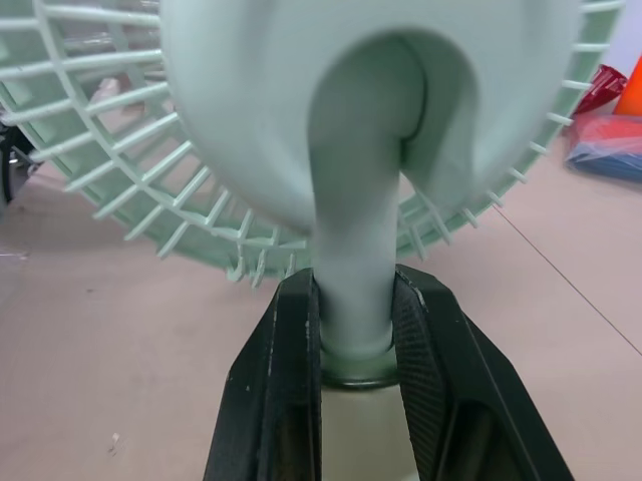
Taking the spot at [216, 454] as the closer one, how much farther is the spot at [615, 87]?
Roughly 0.437 meters
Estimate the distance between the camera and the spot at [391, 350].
Roughly 0.093 meters
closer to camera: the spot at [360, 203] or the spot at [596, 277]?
The spot at [360, 203]
